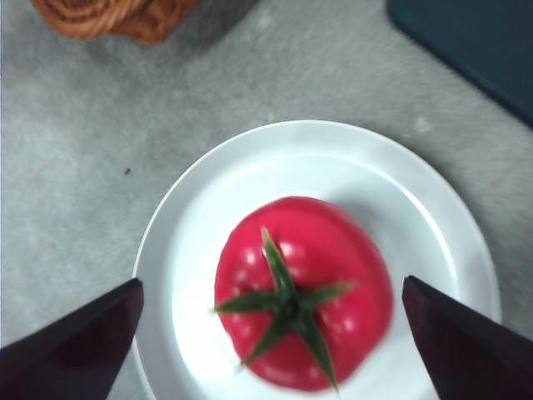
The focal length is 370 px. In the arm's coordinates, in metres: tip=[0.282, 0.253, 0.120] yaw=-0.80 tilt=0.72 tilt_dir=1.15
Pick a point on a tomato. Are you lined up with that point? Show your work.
Tomato: at (301, 292)
Where the gripper would land if it went straight down: (290, 291)
Offset right in the picture: about 0.003 m
Offset up in the picture: about 0.000 m
Picture right, in the arm's axes = (cos(yaw), sin(yaw)) = (cos(-0.80), sin(-0.80)) = (0.697, -0.717)
Picture up, in the arm's axes = (-sin(yaw), cos(yaw)) = (0.717, 0.697)
Move = offset right * picture right + offset up * picture up = 0.003 * (0.697, -0.717) + 0.000 * (0.717, 0.697) = (0.002, -0.002) m
Target = tip + move = (0.282, 0.253) + (0.002, -0.002) = (0.284, 0.251) m
Distance to move = sqrt(0.002^2 + (-0.002)^2) = 0.003 m
Lined up (within 0.02 m)? 0.003 < 0.02, so yes
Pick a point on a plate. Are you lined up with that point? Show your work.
Plate: at (275, 158)
Where the gripper would land if it went straight down: (290, 291)
Offset right in the picture: about -0.024 m
Offset up in the picture: about 0.079 m
Picture right, in the arm's axes = (cos(yaw), sin(yaw)) = (cos(-0.80), sin(-0.80)) = (0.697, -0.717)
Picture up, in the arm's axes = (-sin(yaw), cos(yaw)) = (0.717, 0.697)
Move = offset right * picture right + offset up * picture up = -0.024 * (0.697, -0.717) + 0.079 * (0.717, 0.697) = (0.040, 0.072) m
Target = tip + move = (0.282, 0.253) + (0.040, 0.072) = (0.322, 0.325) m
Distance to move = sqrt(0.040^2 + 0.072^2) = 0.082 m
Lined up (within 0.02 m)? 0.082 >= 0.02, so no
